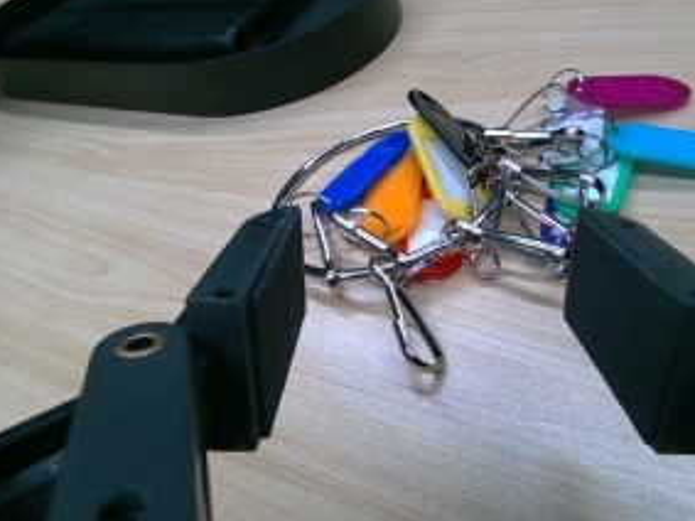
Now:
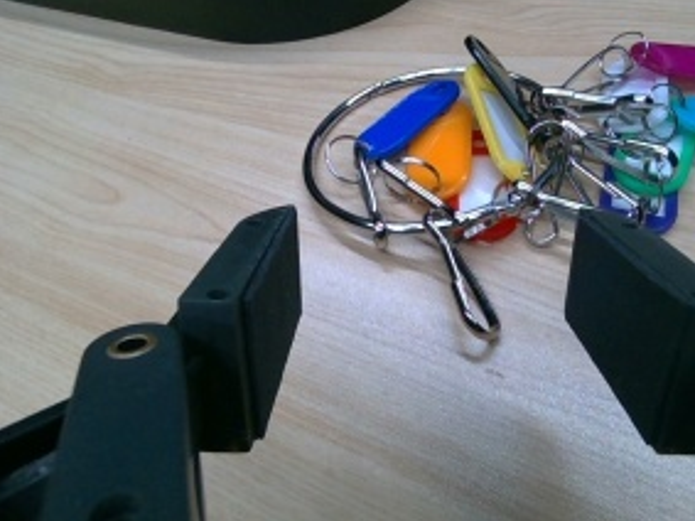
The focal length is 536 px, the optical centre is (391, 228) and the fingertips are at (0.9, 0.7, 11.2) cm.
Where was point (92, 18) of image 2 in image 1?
[91, 108]
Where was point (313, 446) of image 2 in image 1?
[269, 486]
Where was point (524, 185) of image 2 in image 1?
[462, 223]
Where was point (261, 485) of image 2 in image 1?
out of view
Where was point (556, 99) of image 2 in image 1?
[498, 139]
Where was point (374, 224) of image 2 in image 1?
[327, 273]
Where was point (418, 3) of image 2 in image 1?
[380, 63]
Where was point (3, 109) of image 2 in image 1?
[10, 198]
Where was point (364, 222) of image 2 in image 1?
[320, 272]
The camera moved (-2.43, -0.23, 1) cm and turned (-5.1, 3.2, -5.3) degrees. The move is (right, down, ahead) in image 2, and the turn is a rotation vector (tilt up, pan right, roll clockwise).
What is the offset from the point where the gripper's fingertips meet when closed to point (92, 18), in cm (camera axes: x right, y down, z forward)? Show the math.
Match in image 1: (91, 108)
Lens distortion: small
Corrected for the turn = (91, 108) rotated by (5.1, -3.2, 5.3) degrees = (57, 21)
Disparity in x = 57 - 92 = -35 px
Pixels from centre = 57 - 391 = -334 px
Depth = (focal length * move right - pixels from centre * move ahead) / disparity = (536 * (-2.43) - (-334) * 1) / (-35) = (-1302.48 - (-334)) / (-35) = -968.48 / (-35) = 27.7 cm
Right of the camera: about -15.7 cm
Down from the camera: about -10.9 cm
Offset = (right, down, depth) - fingertips = (-15.7, -10.9, 27.7) - (0.9, 0.7, 11.2) = (-16.6, -11.6, 16.5) cm
Would the fingertips close on that exact spot? no
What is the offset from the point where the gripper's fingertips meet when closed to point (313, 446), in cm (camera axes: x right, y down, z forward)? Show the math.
Match in image 1: (269, 486)
Lens distortion: small
Corrected for the turn = (269, 486) rotated by (5.1, -3.2, 5.3) degrees = (221, 420)
Disparity in x = 221 - 313 = -92 px
Pixels from centre = 221 - 391 = -170 px
Depth = (focal length * move right - pixels from centre * move ahead) / disparity = (536 * (-2.43) - (-170) * 1) / (-92) = (-1302.48 - (-170)) / (-92) = -1132.48 / (-92) = 12.3 cm
Right of the camera = (x - centre x) * depth / focal length = (313 - 391) * 12.3 / 536 = -1.8 cm
Down from the camera = (y - centre y) * depth / focal length = (446 - 228) * 12.3 / 536 = 5.0 cm
Offset = (right, down, depth) - fingertips = (-1.8, 5.0, 12.3) - (0.9, 0.7, 11.2) = (-2.7, 4.3, 1.1) cm
Would the fingertips close on that exact spot? no
